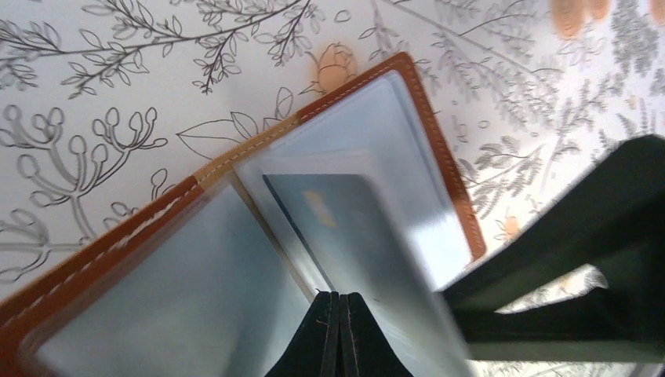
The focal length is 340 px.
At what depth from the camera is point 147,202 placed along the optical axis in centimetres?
9.7

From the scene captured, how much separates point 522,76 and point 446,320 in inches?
6.04

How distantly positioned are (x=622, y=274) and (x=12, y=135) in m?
0.159

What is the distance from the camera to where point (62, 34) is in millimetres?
84

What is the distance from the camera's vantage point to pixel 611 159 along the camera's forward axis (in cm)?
8.6

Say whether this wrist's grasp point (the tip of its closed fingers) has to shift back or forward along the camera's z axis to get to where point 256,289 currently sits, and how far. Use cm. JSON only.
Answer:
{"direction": "forward", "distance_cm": 1.7}

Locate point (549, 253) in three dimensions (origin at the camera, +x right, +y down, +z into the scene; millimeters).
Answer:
(51, 16, 80)

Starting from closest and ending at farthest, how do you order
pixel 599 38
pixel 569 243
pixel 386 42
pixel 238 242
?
pixel 569 243, pixel 238 242, pixel 386 42, pixel 599 38

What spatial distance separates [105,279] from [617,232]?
129 mm

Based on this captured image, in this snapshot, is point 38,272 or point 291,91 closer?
point 38,272

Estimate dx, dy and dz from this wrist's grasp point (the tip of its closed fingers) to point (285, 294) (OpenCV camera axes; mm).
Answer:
(-19, 3, 24)

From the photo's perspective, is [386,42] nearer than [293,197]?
No

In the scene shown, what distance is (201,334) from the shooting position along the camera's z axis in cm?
10.3

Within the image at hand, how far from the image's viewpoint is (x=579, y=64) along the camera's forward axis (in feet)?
0.706

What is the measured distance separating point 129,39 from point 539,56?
20.2 cm

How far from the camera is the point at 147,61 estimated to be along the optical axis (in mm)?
94

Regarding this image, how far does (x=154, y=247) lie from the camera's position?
9.5 cm

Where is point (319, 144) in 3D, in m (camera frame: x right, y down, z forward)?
(-0.005, -0.015, 0.119)

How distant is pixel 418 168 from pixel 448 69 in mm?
50

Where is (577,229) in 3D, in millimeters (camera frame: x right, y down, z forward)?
(57, 10, 79)

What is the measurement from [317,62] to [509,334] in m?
0.105

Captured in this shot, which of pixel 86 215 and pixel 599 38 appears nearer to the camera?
pixel 86 215

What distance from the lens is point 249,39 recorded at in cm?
10.8

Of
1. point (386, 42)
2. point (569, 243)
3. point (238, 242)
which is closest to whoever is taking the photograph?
point (569, 243)

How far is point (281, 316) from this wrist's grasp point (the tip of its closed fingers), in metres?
0.034

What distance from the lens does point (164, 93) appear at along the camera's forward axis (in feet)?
0.317

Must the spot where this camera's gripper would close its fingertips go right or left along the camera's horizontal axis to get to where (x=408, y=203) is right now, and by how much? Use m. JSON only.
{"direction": "right", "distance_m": 0.030}
